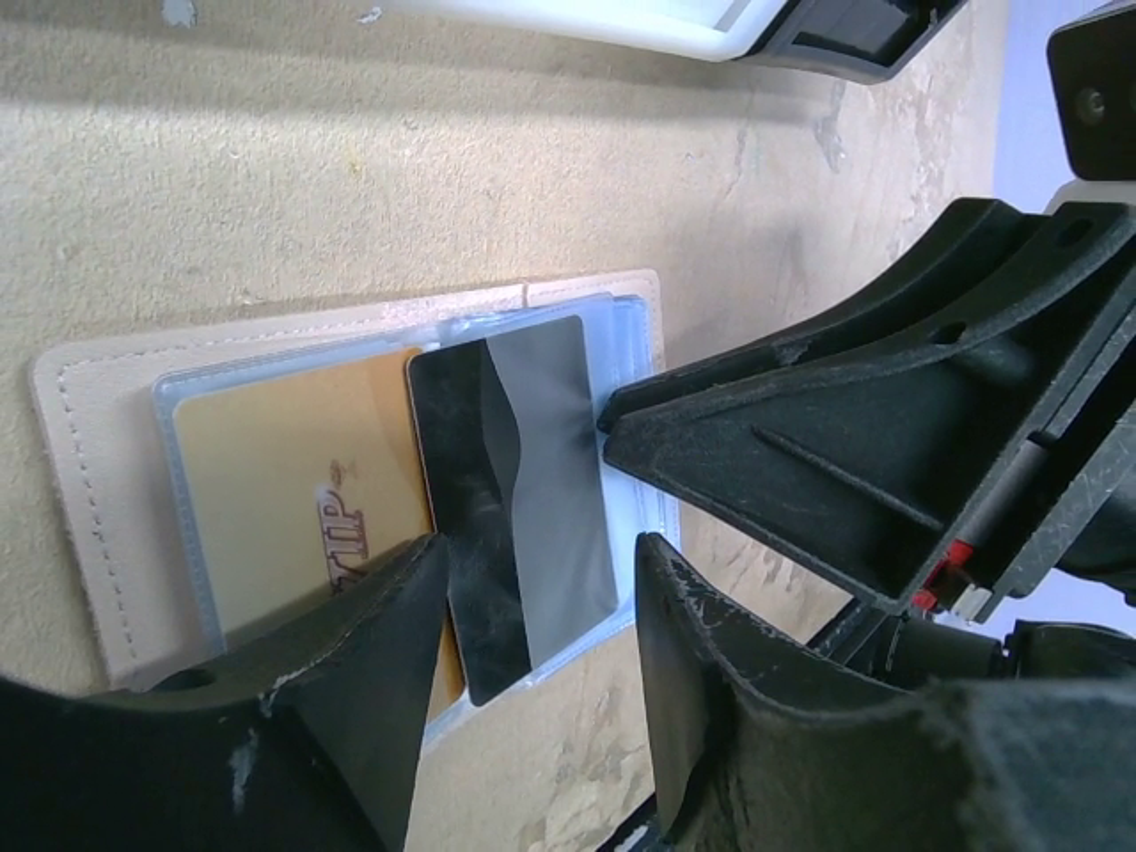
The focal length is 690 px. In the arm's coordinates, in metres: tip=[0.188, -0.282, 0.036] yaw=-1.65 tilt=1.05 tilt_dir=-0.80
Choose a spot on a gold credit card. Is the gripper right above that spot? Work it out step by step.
Gold credit card: pixel (302, 462)
Where the gripper would land: (477, 532)
Offset right in the picture: about -0.041 m
Offset up in the picture: about 0.021 m
Picture right, in the arm's axes = (cos(yaw), sin(yaw)) = (cos(-1.65), sin(-1.65)) = (-0.079, -0.997)
Picture up, in the arm's axes = (-sin(yaw), cos(yaw)) = (0.997, -0.079)
Move = offset right * picture right + offset up * picture up = -0.041 * (-0.079, -0.997) + 0.021 * (0.997, -0.079) = (0.024, 0.039) m
Goal = tip + move = (0.188, -0.282) + (0.024, 0.039) = (0.212, -0.243) m
Distance to move = sqrt(0.024^2 + 0.039^2) = 0.046 m
Lined up (within 0.02 m)? 0.046 >= 0.02, so no
